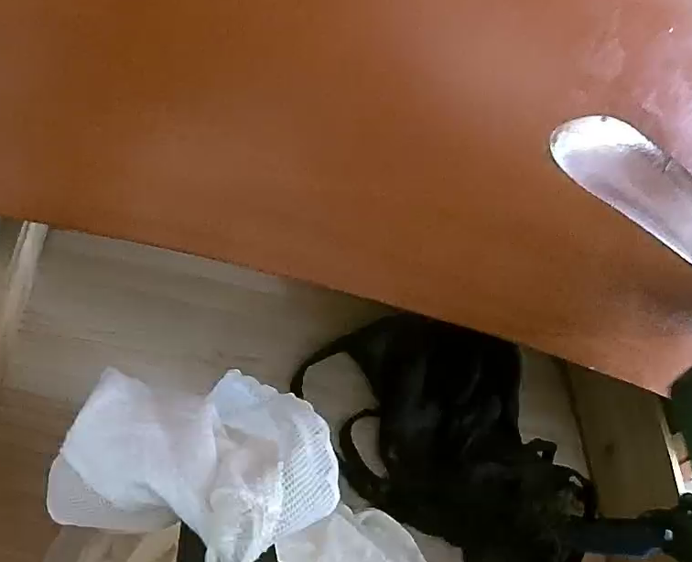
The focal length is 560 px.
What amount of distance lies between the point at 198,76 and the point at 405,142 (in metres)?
0.047

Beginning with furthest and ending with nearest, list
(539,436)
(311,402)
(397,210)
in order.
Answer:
(539,436) > (311,402) > (397,210)

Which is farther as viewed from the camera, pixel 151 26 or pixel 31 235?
pixel 31 235

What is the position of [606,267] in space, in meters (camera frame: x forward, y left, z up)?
(0.161, -0.081, 0.007)

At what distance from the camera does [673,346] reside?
0.653 feet

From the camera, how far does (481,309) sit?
17.1cm

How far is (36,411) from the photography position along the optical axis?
182 mm

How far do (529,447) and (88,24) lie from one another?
27.7 centimetres

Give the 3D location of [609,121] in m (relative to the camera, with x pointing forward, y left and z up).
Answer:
(0.122, -0.065, 0.040)

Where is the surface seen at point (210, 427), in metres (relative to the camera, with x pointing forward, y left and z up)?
(0.108, 0.027, -0.030)

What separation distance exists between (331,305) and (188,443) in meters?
0.196

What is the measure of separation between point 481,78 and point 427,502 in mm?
189

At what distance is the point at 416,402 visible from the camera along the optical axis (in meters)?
0.265

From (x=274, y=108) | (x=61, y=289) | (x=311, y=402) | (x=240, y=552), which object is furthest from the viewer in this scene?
(x=311, y=402)

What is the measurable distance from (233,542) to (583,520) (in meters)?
0.226

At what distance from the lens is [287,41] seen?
0.335 feet

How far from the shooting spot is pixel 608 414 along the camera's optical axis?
1.093ft

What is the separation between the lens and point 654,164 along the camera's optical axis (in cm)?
13.2

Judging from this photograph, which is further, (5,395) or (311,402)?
(311,402)

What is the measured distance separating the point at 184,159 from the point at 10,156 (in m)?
0.040

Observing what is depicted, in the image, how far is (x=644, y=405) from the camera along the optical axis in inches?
12.22

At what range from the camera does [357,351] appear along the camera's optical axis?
0.920ft

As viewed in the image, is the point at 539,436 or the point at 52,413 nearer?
the point at 52,413
